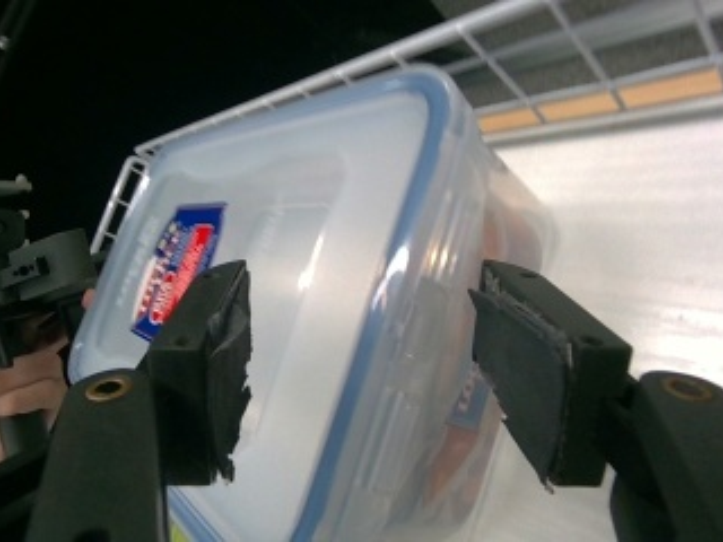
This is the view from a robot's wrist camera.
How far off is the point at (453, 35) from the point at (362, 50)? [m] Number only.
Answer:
1.465
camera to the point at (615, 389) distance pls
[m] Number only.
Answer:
0.071
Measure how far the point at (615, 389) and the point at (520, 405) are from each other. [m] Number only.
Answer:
0.016
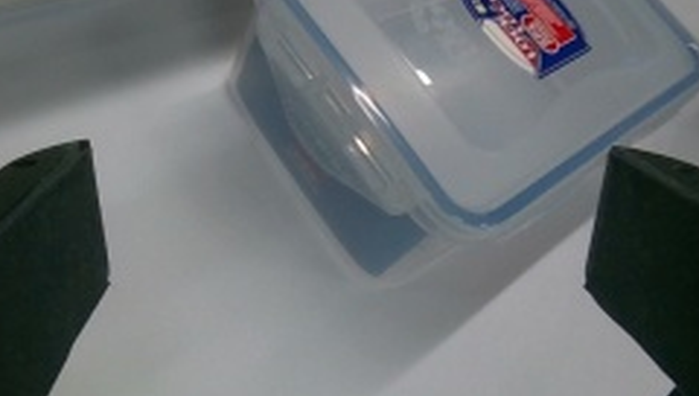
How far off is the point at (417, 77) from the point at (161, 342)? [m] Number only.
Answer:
0.121
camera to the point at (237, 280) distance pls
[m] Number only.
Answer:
0.226
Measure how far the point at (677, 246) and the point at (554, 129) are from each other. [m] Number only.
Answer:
0.145
